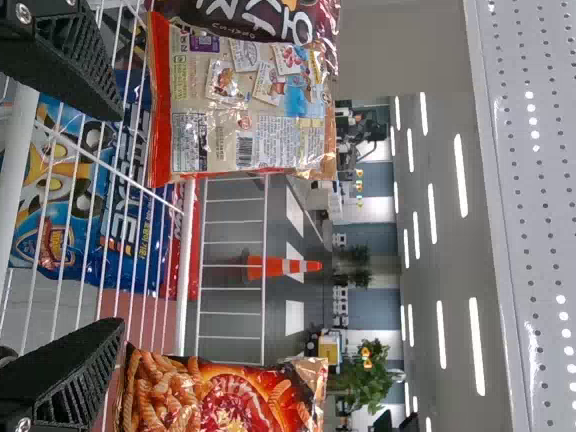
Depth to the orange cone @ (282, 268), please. Roughly 137.6 inches
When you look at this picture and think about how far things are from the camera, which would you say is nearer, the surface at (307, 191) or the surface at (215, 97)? The surface at (215, 97)
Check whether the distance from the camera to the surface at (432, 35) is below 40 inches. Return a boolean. False
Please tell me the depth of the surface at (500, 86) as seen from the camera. Roughly 17.4 inches
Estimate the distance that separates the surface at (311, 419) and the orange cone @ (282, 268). Roughly 123.2 inches
